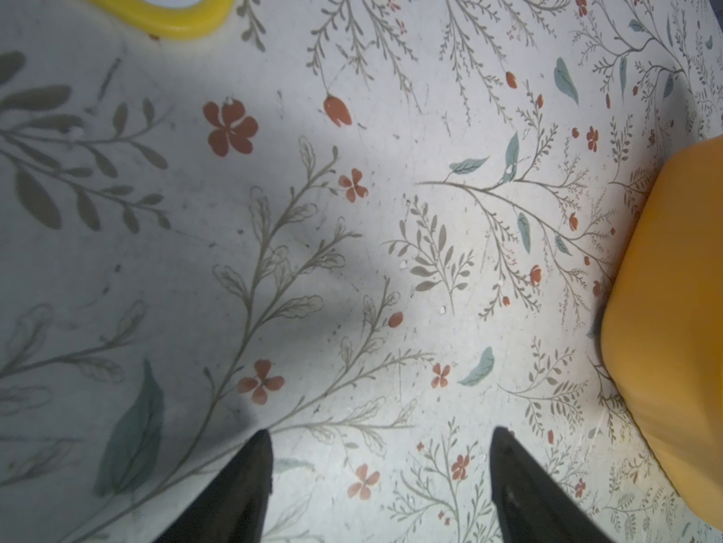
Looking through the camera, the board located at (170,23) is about 3.5 inches away.
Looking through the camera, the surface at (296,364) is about 4.4 inches away.
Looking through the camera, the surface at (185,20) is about 3.6 inches away.
